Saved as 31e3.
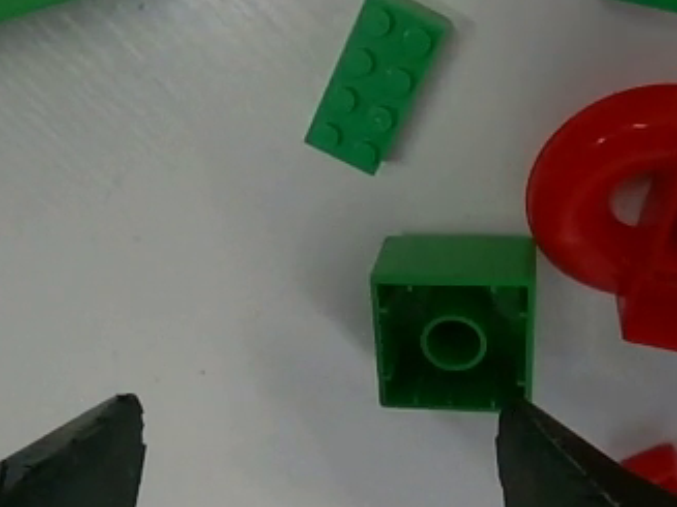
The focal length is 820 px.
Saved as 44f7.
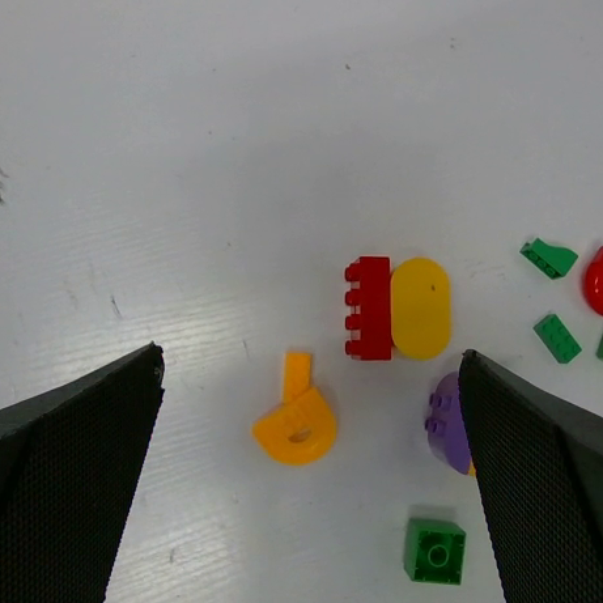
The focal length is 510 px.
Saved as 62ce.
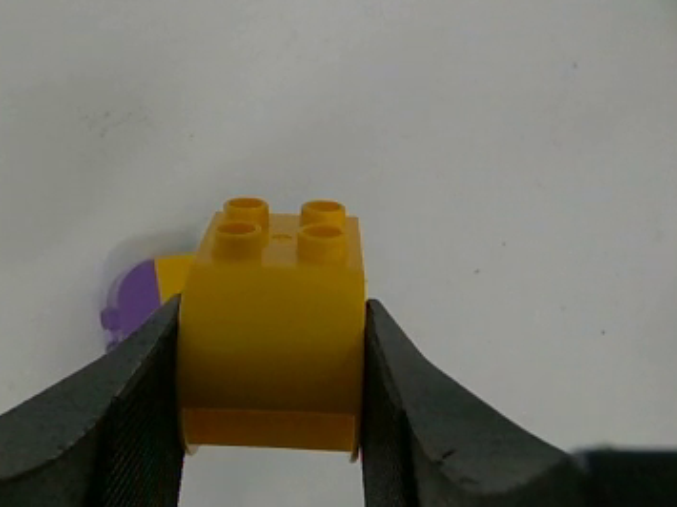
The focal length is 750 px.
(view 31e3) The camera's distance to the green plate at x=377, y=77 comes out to 6 inches.
